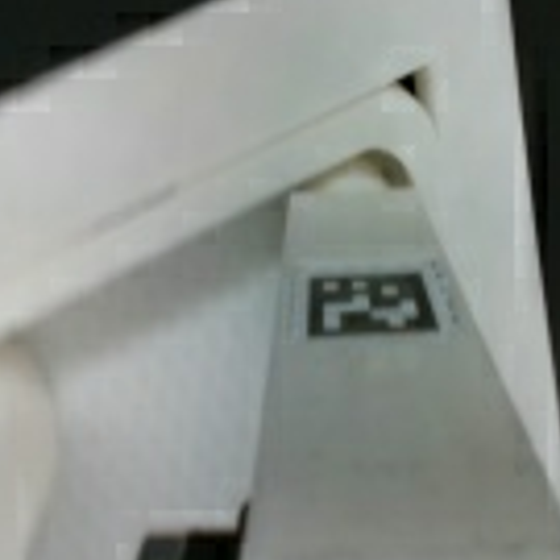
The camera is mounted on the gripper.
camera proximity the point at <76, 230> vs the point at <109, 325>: the point at <76, 230>
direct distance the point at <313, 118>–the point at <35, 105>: 2.5 inches
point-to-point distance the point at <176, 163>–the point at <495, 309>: 3.2 inches
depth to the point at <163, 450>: 7.8 inches
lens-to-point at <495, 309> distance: 6.4 inches
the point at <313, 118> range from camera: 6.3 inches
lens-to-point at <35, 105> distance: 6.3 inches
